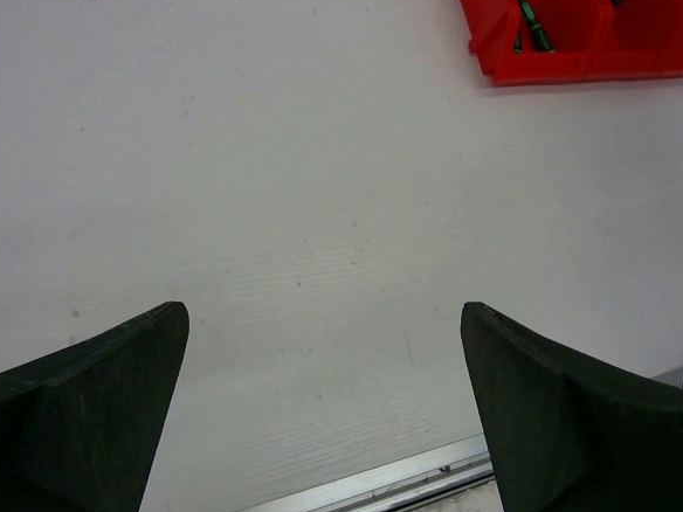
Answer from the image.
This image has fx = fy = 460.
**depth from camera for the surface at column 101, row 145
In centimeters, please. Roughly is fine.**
~37 centimeters.

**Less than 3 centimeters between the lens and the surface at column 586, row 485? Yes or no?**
No.

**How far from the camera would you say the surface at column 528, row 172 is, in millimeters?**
~491 millimeters.

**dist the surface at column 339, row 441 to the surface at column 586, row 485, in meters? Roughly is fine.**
~0.32 meters.

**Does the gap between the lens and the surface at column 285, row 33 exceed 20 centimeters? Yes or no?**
Yes.

